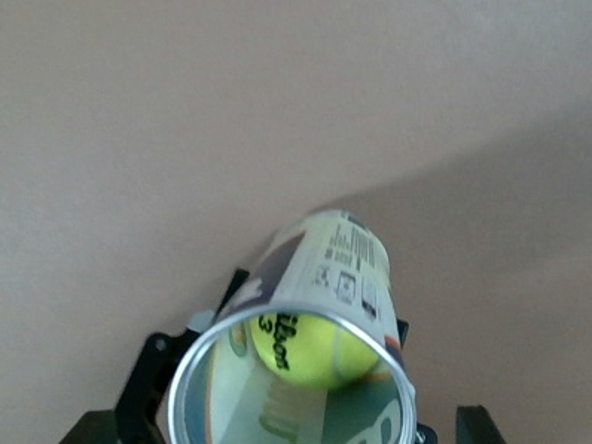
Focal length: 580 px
Quick one: the surface at (430,91) or the ball at (316,348), which is farther out from the camera? -> surface at (430,91)
Compare the surface at (406,443) with the surface at (219,122): which one is closer to the camera? -> surface at (406,443)
depth of the surface at (261,349)
Give it in cm. Just the number. -> 25.5
Checking: how far is the surface at (316,106) from my camera right now, in cm? Just the number. -> 36.0
Please report the distance between the lens and the surface at (293,135). Give it in cm. Just the number. -> 36.5
what is distance of the surface at (40,172) to the camera
Give it in cm. Just the number. -> 38.6
